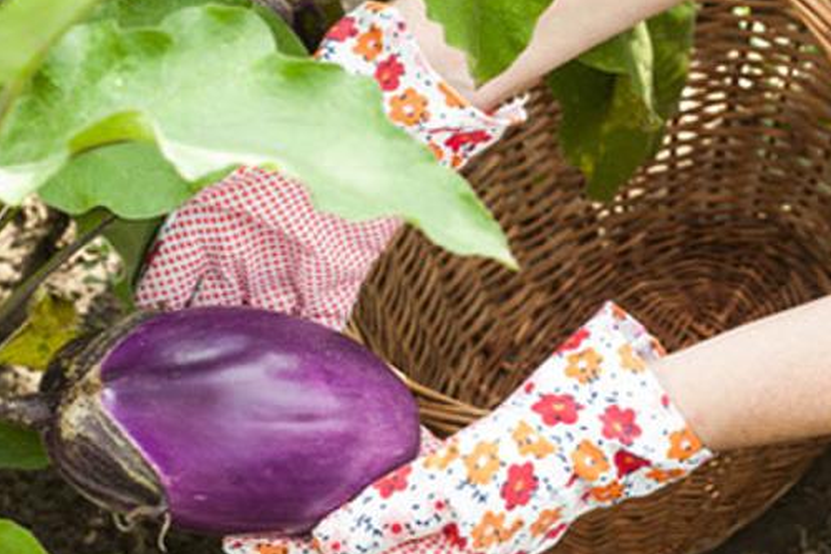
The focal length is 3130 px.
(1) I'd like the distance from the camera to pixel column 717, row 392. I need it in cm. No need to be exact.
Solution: 136 cm.
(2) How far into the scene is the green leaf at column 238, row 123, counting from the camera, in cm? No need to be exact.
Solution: 101 cm.
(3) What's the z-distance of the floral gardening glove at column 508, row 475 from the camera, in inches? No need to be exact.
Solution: 53 in.
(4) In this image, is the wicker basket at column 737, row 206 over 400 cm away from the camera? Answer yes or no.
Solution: No.
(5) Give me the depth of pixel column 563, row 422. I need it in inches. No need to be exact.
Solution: 53 in.
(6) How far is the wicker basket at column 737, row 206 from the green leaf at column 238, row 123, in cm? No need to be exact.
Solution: 84 cm.
